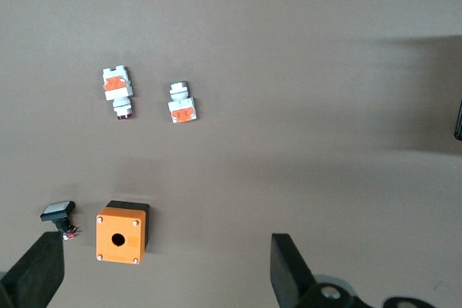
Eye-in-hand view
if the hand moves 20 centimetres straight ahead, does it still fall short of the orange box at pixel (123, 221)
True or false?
True
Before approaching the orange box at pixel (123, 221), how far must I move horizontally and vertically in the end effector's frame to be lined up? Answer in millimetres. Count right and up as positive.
[-93, -129]
